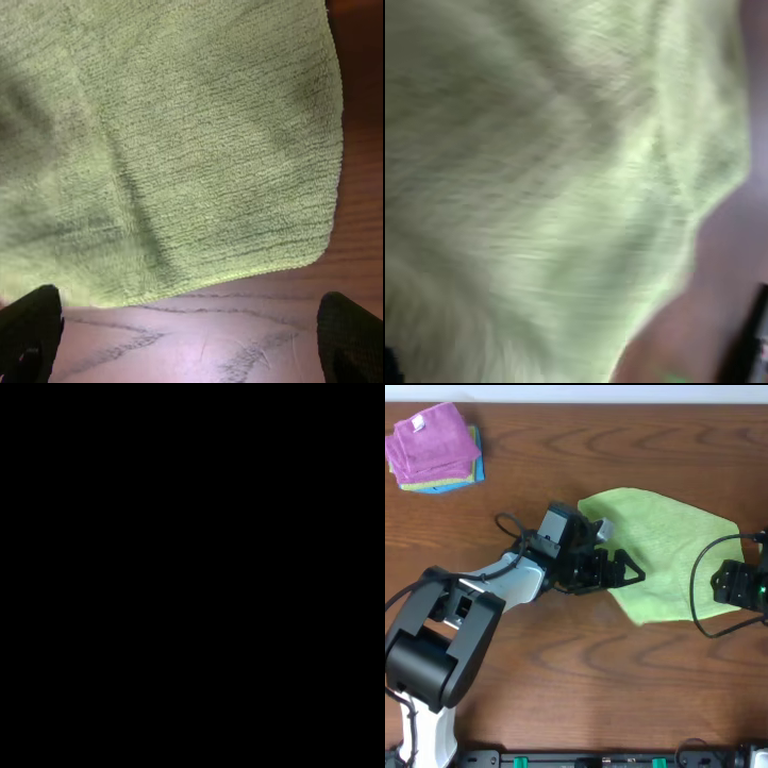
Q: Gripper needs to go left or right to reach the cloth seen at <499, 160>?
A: Left
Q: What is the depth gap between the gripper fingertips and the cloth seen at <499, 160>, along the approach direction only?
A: 3 centimeters
